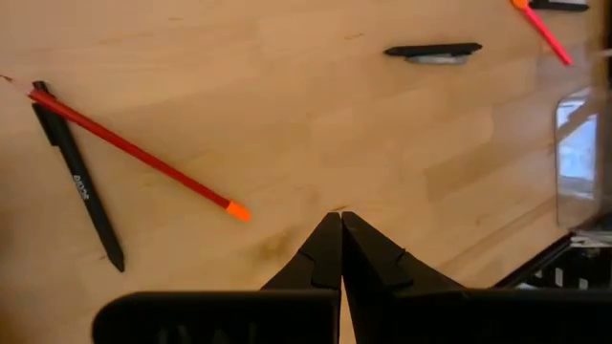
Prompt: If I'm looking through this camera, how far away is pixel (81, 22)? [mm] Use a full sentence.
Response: The estimated depth of pixel (81, 22) from the camera is 209 mm.

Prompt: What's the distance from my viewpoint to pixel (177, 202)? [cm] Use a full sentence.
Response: In this image, the depth of pixel (177, 202) is roughly 25.7 cm.

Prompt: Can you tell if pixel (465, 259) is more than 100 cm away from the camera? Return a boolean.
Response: False

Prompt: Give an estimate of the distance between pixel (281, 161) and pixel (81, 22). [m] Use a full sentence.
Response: Pixel (281, 161) and pixel (81, 22) are 0.179 m apart.

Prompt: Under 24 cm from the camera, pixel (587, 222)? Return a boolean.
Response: False

